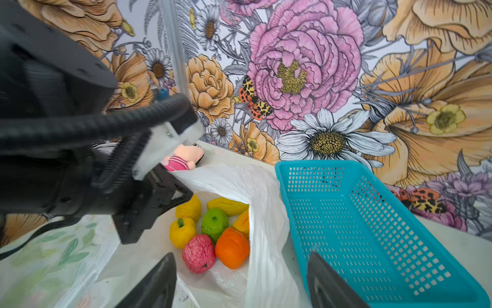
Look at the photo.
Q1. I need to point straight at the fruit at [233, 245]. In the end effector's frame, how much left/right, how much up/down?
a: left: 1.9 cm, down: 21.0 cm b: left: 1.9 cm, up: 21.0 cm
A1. a

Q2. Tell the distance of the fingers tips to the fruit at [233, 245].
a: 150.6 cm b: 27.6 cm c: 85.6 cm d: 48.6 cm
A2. b

